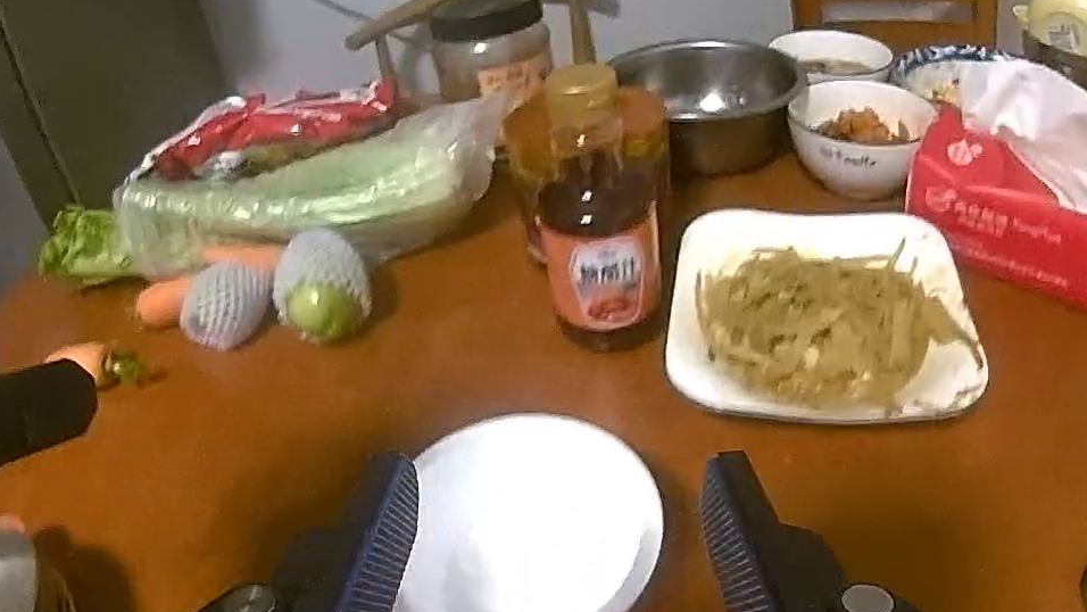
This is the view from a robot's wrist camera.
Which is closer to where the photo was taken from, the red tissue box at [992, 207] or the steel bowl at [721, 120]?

red tissue box

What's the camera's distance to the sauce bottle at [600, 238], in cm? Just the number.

33.9

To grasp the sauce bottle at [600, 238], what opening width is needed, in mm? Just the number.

60

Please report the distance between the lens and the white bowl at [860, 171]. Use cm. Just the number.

43.4

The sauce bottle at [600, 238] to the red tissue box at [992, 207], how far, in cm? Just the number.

23.1

